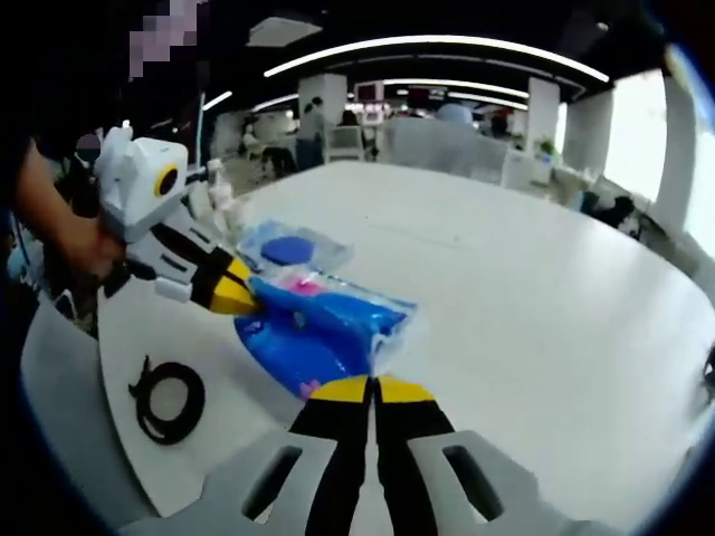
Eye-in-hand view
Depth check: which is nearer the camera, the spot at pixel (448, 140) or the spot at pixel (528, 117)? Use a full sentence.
Depth-wise, of the spot at pixel (448, 140) and the spot at pixel (528, 117), the nearer is the spot at pixel (448, 140).
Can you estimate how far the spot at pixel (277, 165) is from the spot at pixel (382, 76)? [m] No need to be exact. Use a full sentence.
The estimated distance from the spot at pixel (277, 165) to the spot at pixel (382, 76) is 3.4 m.
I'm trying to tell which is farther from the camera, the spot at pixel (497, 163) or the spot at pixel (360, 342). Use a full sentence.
Looking at the spot at pixel (497, 163) and the spot at pixel (360, 342), the one further back is the spot at pixel (497, 163).
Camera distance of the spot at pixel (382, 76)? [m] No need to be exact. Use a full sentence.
From the lens, the spot at pixel (382, 76) is about 4.2 m away.
